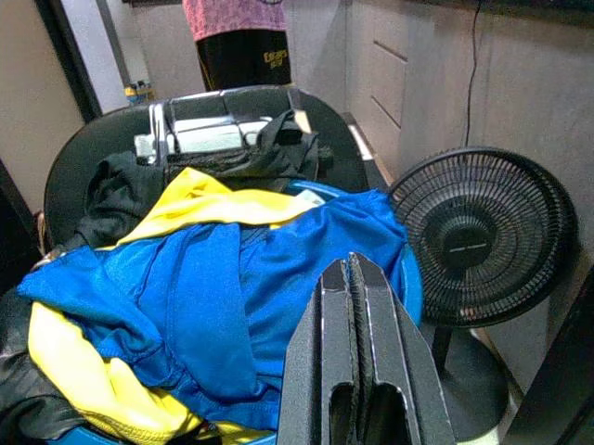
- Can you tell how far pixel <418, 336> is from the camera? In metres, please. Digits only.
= 0.078
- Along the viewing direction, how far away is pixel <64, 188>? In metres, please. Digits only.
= 0.429
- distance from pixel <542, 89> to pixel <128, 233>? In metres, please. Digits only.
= 0.688
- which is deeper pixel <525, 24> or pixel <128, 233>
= pixel <525, 24>
